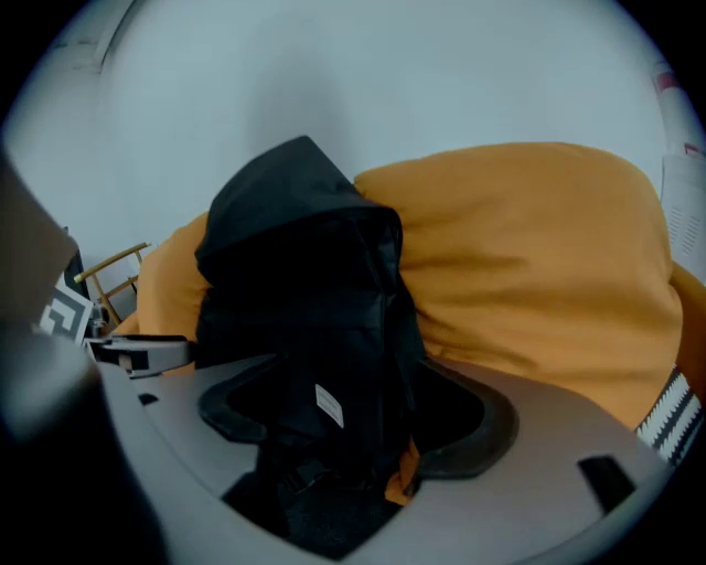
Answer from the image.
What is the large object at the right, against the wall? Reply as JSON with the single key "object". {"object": "orange sofa cushion"}
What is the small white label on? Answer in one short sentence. The small white label is on the front of the black backpack.
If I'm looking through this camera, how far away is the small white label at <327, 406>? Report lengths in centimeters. Approx. 11.7 cm.
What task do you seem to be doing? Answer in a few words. Handling a black backpack
